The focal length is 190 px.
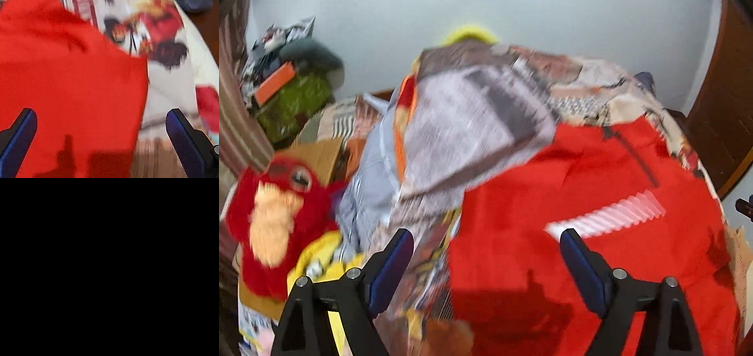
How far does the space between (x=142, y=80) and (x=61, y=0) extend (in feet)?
0.63

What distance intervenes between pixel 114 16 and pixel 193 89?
0.19 meters

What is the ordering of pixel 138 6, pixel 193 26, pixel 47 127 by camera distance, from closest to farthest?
pixel 47 127 → pixel 138 6 → pixel 193 26

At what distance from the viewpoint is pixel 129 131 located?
0.672ft

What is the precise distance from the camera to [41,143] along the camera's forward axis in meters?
0.18

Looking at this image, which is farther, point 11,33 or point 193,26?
point 193,26

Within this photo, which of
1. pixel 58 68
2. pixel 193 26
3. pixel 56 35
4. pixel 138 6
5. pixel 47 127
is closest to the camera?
pixel 47 127

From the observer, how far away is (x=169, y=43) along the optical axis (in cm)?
31.9

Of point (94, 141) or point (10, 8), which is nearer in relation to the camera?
point (94, 141)

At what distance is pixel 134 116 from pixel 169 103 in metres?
0.06

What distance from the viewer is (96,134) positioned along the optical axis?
7.66 inches

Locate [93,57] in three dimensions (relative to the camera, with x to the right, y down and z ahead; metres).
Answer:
(-0.020, -0.039, 0.230)

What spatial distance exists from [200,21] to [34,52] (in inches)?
46.02

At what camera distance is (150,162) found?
0.20 metres

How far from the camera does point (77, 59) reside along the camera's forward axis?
21.9 cm

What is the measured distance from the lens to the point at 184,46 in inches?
12.60

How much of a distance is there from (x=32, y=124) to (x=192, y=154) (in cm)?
8.4

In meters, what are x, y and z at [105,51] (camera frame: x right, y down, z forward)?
(-0.005, -0.051, 0.253)

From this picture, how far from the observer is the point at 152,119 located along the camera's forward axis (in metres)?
0.23

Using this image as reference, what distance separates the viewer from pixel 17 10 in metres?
0.26

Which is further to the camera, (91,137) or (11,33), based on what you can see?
(11,33)

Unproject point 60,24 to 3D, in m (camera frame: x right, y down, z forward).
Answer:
(-0.077, -0.101, 0.276)

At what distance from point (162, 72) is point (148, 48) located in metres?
0.05
